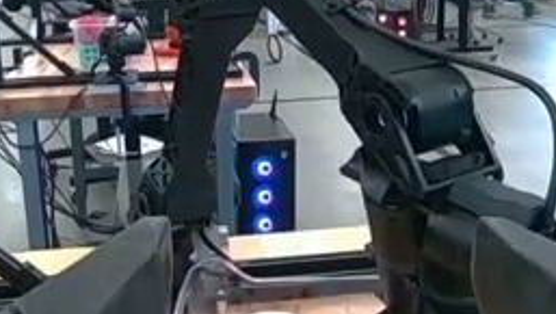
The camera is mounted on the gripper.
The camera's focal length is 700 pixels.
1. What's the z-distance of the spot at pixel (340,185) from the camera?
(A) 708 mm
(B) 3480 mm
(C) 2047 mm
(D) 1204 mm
B
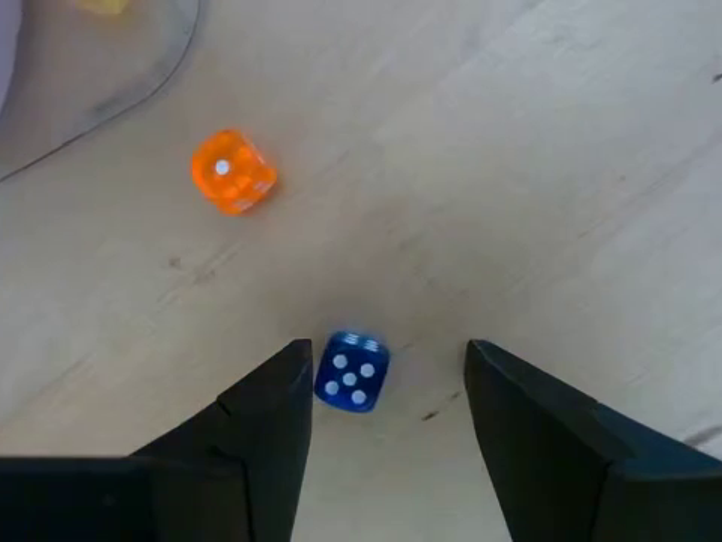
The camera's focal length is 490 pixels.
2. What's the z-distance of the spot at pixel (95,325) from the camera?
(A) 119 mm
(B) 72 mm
A
